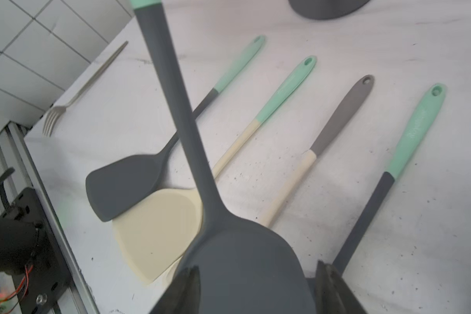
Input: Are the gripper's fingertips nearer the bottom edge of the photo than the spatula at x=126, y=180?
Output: Yes.
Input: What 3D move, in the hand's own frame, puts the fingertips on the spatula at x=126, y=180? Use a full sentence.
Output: Shift 17.5 cm to the left, 12.4 cm down and 22.2 cm forward.
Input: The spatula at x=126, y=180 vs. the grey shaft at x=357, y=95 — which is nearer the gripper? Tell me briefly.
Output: The grey shaft, it's closer.
